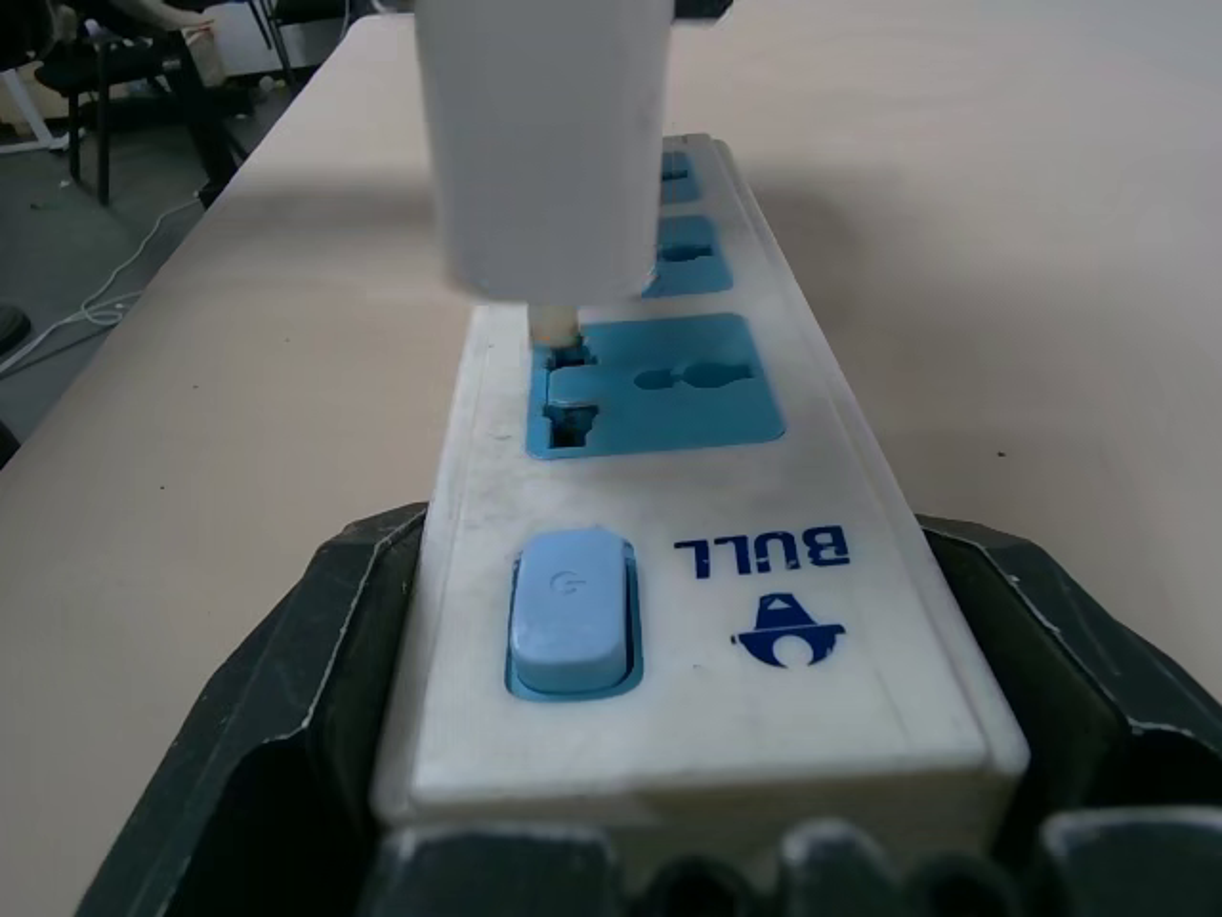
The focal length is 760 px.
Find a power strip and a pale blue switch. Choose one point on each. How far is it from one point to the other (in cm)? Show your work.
Power strip: at (808, 673), depth ≈ 6.5 cm
Pale blue switch: at (569, 593), depth ≈ 7.0 cm
Offset across the image ≈ 2.2 cm
Depth offset = 7.0 − 6.5 = 0.5 cm
Straight-line distance = √(offset across the image² + depth offset²) = √(2.2² + 0.5²) = 2.3 cm
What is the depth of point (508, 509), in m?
0.082
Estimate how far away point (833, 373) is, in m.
0.101
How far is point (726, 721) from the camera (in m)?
0.063
